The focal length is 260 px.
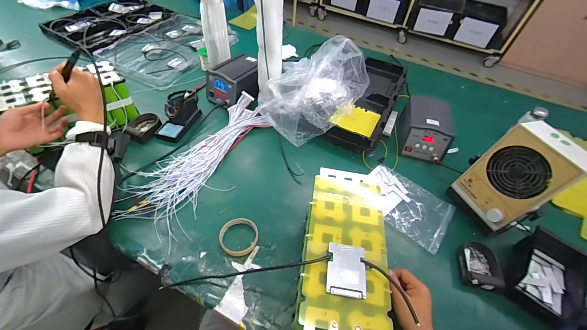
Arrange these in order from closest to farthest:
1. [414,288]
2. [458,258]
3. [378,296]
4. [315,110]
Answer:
[378,296], [414,288], [458,258], [315,110]

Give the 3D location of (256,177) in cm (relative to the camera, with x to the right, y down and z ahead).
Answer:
(-11.8, 4.0, 83.7)

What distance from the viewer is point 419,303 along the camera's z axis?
469mm

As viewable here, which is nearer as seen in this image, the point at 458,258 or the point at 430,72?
the point at 458,258

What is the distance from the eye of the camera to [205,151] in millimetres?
706

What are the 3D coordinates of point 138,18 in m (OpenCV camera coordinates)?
(-0.716, -0.676, 1.203)

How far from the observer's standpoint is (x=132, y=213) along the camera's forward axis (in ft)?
1.951

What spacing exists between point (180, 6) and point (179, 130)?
3.586ft

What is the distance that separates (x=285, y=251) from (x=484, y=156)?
505 millimetres

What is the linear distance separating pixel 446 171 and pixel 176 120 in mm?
786

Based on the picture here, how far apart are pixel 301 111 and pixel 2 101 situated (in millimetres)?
707

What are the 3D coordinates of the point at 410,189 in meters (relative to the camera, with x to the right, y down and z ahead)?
(0.320, 0.066, 0.712)

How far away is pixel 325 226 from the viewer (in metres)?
0.474

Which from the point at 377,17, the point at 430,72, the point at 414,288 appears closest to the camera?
the point at 414,288

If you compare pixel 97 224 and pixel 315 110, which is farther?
pixel 315 110

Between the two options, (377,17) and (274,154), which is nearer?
(274,154)

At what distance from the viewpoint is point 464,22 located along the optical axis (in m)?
2.175

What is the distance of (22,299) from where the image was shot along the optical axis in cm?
63.2

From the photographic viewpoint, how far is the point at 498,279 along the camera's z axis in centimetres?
54.9

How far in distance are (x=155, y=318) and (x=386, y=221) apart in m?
0.950

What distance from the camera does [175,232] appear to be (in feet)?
1.894

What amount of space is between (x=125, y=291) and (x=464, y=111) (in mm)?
1416

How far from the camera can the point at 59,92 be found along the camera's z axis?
0.530 metres
